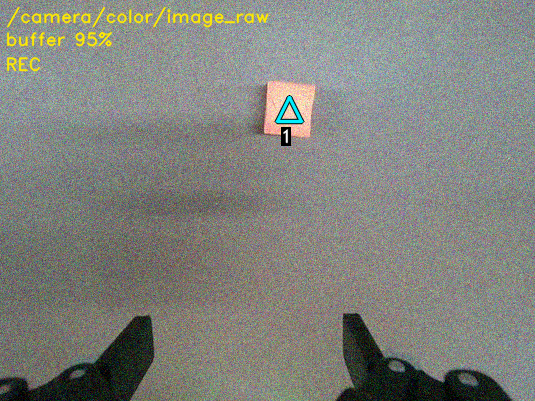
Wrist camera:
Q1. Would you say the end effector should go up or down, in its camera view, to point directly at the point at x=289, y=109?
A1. Up

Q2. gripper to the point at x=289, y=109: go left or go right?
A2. Right

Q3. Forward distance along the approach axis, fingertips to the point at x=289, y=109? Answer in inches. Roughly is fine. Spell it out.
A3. Eleven inches

